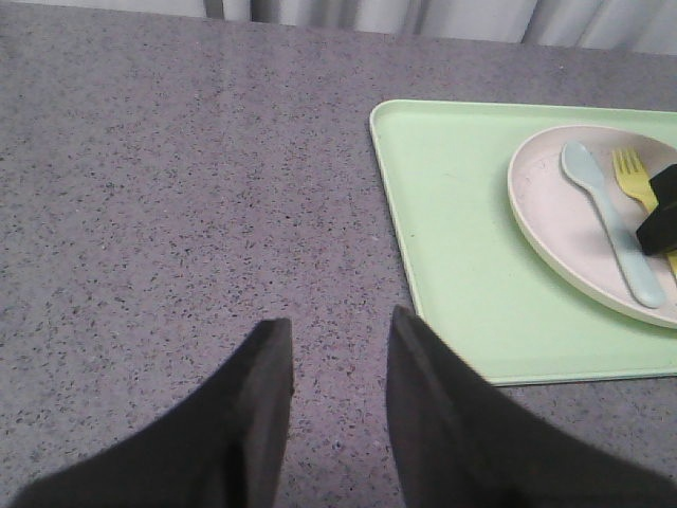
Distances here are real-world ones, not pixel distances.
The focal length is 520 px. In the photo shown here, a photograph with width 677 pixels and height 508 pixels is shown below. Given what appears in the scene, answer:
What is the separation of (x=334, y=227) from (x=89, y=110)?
220mm

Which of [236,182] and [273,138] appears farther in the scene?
[273,138]

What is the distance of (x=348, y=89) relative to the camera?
0.485 meters

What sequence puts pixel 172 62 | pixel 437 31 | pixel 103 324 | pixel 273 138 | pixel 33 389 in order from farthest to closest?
pixel 437 31, pixel 172 62, pixel 273 138, pixel 103 324, pixel 33 389

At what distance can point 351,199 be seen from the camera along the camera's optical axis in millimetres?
389

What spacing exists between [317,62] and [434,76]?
0.384 ft

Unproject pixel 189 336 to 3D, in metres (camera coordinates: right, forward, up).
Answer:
(-0.085, 0.297, -0.060)

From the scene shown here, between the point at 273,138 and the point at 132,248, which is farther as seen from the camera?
the point at 273,138

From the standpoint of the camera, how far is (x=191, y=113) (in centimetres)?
42.9

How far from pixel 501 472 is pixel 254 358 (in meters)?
0.049

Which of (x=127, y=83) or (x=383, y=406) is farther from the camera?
(x=127, y=83)

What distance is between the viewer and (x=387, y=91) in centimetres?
49.2

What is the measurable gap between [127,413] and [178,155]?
0.653 ft

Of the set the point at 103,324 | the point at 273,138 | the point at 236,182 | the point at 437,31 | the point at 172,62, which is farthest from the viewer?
the point at 437,31

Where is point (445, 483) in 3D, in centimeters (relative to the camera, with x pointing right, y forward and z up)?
(1.5, 7.5, -3.6)

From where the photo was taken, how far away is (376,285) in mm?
339

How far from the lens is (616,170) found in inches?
17.36

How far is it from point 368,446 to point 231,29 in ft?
1.392

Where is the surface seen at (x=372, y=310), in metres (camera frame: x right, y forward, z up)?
(0.021, 0.326, -0.050)

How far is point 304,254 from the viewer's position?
1.142ft

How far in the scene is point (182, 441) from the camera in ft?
0.224

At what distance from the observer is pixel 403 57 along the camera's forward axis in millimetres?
538

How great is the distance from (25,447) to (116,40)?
369mm
